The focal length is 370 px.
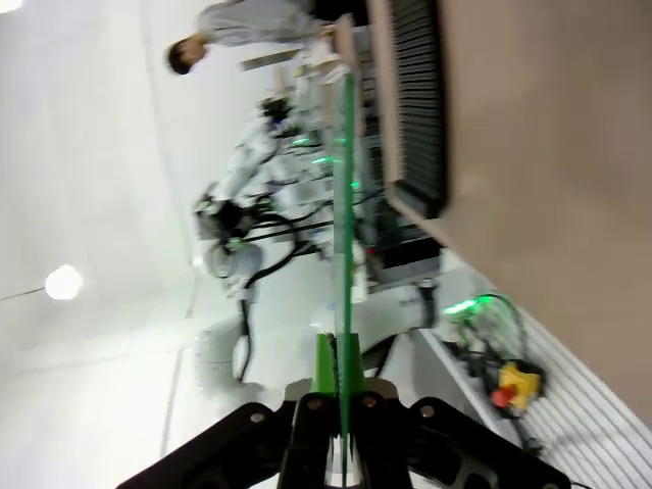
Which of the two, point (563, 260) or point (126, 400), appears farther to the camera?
point (126, 400)

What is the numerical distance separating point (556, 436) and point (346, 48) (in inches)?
65.99

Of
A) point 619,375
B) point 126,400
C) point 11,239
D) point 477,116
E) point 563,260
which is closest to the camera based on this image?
point 619,375

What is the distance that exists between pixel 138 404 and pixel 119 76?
3867 millimetres

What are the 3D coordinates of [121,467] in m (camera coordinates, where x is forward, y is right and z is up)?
(2.320, -1.709, -1.847)

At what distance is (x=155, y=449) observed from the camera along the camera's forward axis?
8.339 feet

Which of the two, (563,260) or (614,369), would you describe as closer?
(614,369)

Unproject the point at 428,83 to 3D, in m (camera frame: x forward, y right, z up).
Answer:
(0.558, 0.170, 0.270)

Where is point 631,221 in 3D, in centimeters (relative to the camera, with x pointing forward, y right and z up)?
(25.4, 28.1, 2.3)

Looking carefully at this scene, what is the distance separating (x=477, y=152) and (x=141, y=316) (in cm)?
484.8

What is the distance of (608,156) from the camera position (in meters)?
0.268

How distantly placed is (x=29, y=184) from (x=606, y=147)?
5817 millimetres

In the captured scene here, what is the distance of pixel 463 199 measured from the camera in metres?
0.576

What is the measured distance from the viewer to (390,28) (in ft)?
2.143

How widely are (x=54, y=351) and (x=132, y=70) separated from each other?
371.4cm

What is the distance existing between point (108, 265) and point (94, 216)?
0.772m

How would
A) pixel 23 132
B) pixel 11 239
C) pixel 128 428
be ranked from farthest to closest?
pixel 11 239, pixel 23 132, pixel 128 428

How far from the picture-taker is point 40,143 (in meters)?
3.783

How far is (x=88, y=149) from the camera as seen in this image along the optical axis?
406.8cm

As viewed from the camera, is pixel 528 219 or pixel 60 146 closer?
pixel 528 219

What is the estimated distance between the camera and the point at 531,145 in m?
0.383

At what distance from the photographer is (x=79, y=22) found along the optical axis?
3.293 m

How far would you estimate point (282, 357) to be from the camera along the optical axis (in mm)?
3780
